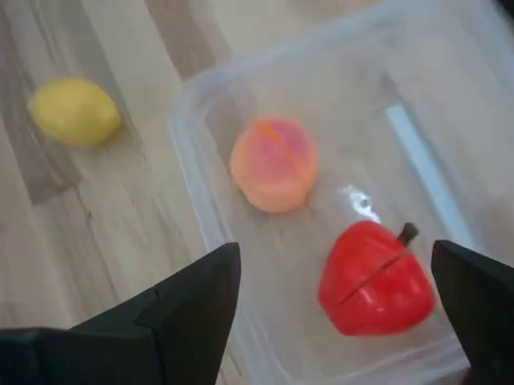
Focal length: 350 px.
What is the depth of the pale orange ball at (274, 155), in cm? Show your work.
Real span ~ 5.3 cm
Edges: (274, 119), (274, 212)
Span in the image = 212 - 119 = 93 px
Distance = focal length * real span / span in the image = 350 * 5.3 / 93 = 19.9 cm
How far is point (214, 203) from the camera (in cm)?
23.4
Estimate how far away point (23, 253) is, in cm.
23.5
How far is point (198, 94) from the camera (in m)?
0.25
